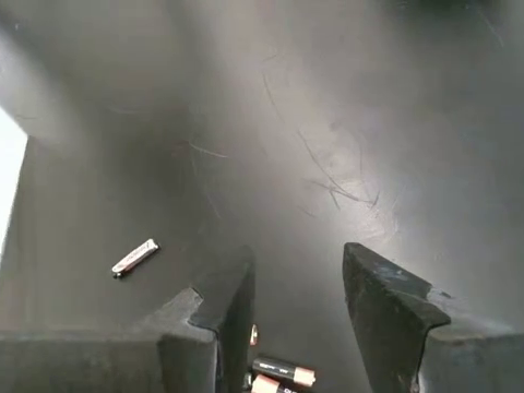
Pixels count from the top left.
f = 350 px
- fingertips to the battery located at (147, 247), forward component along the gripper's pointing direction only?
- 6.6 in
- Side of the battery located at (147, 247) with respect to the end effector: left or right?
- left
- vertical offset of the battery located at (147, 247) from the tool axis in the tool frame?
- down by 3.4 in
